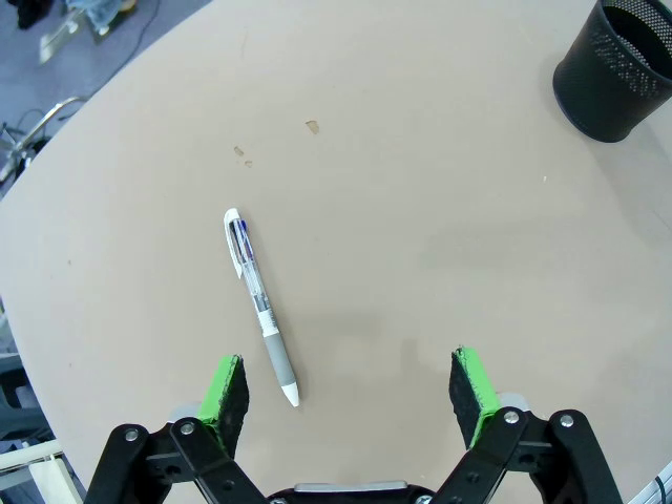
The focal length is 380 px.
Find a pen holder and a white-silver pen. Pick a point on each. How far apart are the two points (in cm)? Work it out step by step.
Pen holder: at (614, 68), depth ≈ 16.0 cm
White-silver pen: at (259, 305), depth ≈ 24.6 cm
Difference across the image ≈ 25.7 cm
Depth difference = 24.6 - 16.0 = 8.6 cm
Distance = sqrt(difference across the image^2 + depth difference^2) = sqrt(25.7^2 + 8.6^2) = 27.1 cm
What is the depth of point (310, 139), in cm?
26.2
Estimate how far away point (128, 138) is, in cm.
28.7
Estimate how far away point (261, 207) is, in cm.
26.1
